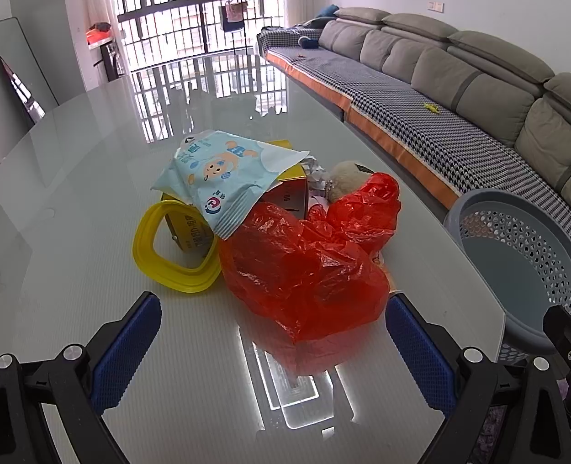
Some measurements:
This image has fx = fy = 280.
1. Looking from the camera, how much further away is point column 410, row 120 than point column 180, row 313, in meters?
0.842
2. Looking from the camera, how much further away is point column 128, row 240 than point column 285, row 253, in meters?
0.123
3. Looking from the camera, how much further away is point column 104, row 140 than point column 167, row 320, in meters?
0.232
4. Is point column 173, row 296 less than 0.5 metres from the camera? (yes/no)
yes
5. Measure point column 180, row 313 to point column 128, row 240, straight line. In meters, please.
0.112
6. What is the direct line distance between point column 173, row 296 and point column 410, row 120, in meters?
1.170
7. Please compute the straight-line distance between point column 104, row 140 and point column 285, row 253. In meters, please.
0.487
